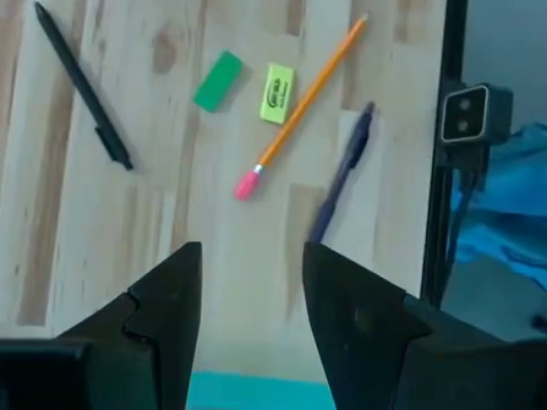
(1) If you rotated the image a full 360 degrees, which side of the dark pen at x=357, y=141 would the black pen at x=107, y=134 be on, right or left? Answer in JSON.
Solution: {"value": "left"}
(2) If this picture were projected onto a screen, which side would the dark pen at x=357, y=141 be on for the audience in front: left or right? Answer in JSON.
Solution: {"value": "right"}
